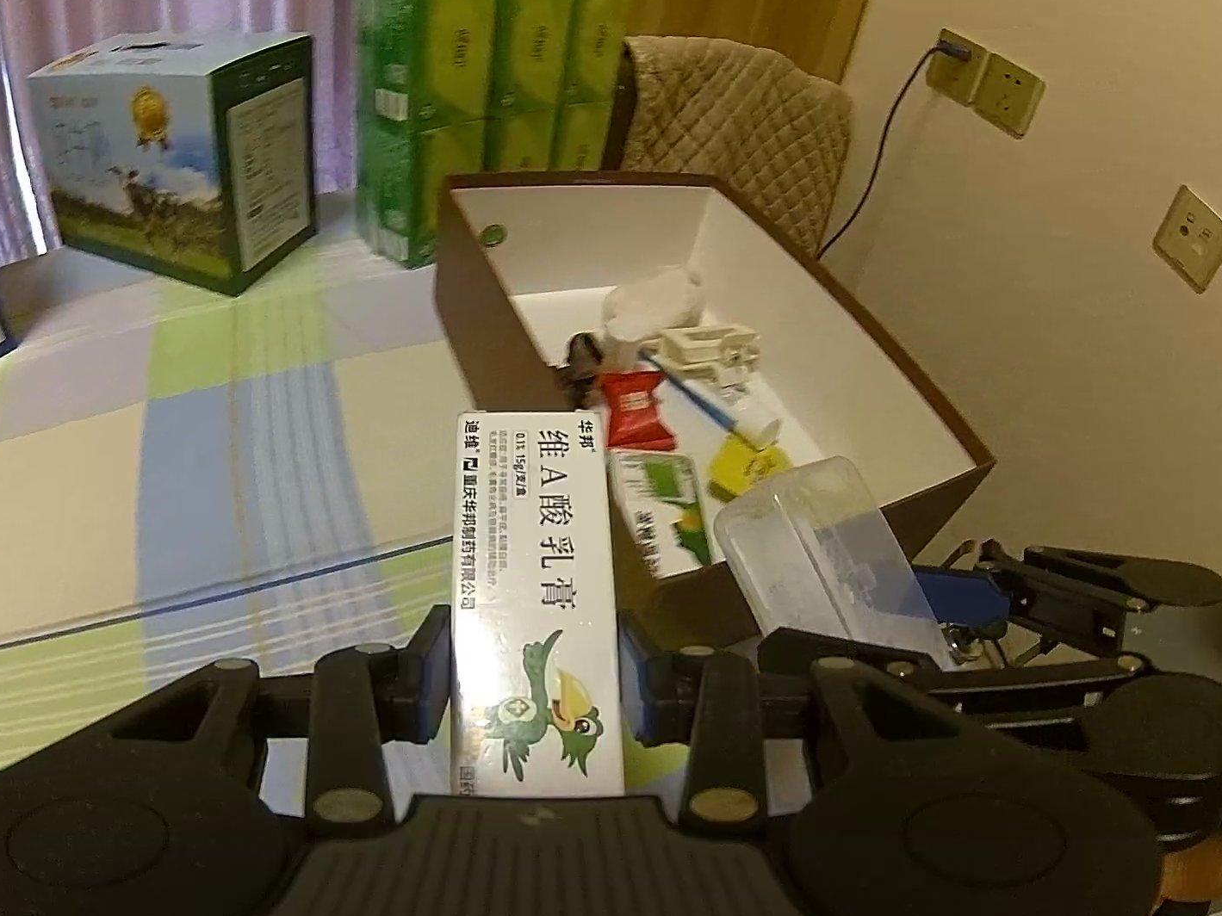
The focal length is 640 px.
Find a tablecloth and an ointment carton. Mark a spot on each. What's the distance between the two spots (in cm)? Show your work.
Tablecloth: at (124, 473), depth: about 36.4 cm
Ointment carton: at (533, 576), depth: about 14.7 cm
Gap across the image: about 27.5 cm
Depth gap = 36.4 - 14.7 = 21.7 cm
Total distance = sqrt(gap across the image^2 + depth gap^2) = sqrt(27.5^2 + 21.7^2) = 35.0 cm
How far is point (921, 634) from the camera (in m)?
0.174
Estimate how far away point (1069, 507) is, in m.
0.635
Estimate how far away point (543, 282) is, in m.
0.534
